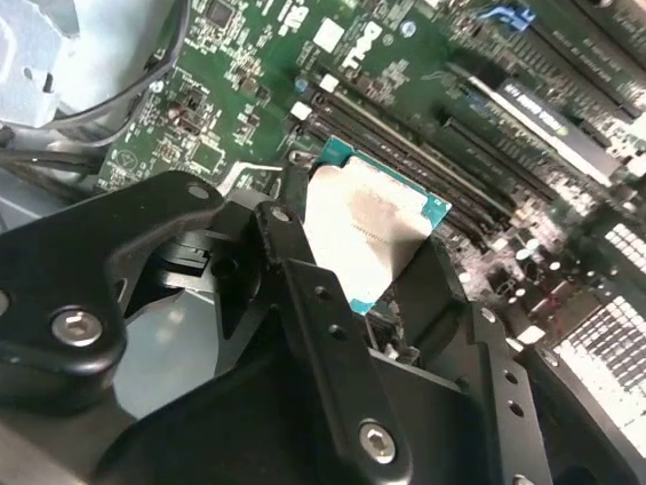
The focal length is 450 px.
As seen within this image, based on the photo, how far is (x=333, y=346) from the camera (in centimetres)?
7.5

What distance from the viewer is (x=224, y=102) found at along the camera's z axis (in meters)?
0.259

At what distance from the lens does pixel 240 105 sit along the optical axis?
0.853ft

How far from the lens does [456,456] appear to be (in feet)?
0.247

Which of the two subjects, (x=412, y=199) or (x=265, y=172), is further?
(x=265, y=172)

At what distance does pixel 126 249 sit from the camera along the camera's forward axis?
79 mm

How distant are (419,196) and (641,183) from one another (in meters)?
0.219

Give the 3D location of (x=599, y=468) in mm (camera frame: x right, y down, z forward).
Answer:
(56, 46, 89)

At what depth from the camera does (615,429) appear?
0.096m

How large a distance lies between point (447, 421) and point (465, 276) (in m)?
0.239

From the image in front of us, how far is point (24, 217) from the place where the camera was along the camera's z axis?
0.920ft

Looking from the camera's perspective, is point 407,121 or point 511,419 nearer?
point 511,419

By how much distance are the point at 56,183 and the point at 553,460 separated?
0.317 meters

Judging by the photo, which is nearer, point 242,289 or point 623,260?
point 242,289

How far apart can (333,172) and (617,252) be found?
0.743 feet

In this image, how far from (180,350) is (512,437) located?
233 mm

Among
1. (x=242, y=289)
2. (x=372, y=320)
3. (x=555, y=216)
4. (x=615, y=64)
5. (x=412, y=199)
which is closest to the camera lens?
(x=242, y=289)

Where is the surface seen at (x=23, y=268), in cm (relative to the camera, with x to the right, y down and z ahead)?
(-4.3, 0.4, 6.5)

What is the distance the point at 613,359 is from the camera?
26.2 centimetres

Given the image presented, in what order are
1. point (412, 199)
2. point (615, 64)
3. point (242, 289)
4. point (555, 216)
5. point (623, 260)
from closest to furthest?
point (242, 289) → point (412, 199) → point (615, 64) → point (623, 260) → point (555, 216)

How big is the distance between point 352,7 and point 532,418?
217 mm

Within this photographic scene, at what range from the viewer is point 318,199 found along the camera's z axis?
5.45 inches

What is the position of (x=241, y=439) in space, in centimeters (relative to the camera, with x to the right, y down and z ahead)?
(-1.1, 2.7, 6.2)
